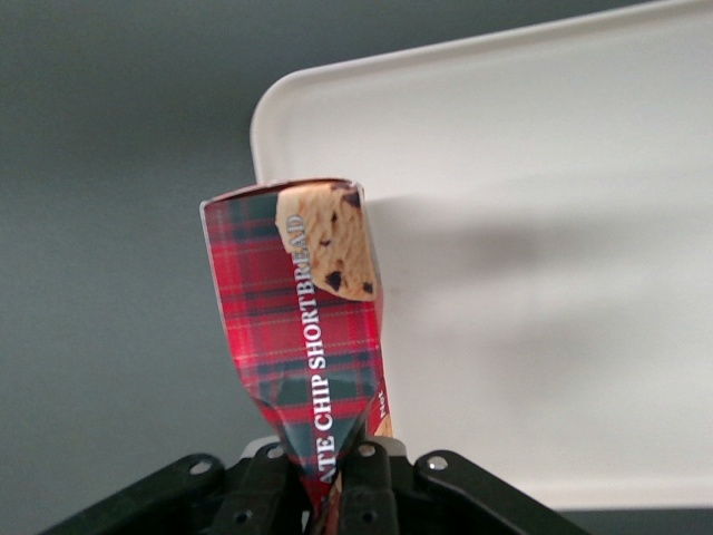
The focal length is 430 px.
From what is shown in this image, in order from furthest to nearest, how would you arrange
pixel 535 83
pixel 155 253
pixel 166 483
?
pixel 155 253
pixel 535 83
pixel 166 483

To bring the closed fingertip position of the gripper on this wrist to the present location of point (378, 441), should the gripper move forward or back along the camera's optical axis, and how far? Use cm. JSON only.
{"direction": "back", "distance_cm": 3.4}

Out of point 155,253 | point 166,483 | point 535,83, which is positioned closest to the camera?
point 166,483

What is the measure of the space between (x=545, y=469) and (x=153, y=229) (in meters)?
0.291

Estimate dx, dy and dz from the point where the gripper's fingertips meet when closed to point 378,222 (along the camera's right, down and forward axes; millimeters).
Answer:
(23, -83, 97)

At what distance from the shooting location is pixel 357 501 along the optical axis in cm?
8.9

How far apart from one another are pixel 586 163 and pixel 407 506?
21.3 cm

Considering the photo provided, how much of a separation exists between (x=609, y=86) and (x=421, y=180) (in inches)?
4.42

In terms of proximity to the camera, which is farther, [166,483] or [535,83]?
[535,83]

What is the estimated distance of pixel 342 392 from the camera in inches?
4.28

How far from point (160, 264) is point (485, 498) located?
253 millimetres

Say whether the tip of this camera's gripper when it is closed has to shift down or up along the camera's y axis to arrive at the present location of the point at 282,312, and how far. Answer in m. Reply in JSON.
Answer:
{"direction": "up", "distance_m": 0.043}

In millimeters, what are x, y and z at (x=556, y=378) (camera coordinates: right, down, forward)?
(118, 63, 257)

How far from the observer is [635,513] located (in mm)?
260

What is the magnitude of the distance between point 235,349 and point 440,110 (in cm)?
19.3

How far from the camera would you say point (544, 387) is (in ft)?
0.849

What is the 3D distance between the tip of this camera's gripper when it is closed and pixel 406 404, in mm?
118

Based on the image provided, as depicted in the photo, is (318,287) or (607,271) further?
(607,271)

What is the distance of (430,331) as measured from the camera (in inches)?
10.37

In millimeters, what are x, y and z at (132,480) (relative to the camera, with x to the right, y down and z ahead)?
(-165, 150, 311)

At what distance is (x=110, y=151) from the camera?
0.914 ft

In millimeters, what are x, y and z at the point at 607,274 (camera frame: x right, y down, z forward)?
(142, 1, 246)

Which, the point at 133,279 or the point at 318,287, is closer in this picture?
the point at 318,287

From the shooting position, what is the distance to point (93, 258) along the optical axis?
0.291m

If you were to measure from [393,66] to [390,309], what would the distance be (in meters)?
0.142

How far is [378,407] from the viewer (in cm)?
13.7

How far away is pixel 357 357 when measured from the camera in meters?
0.109
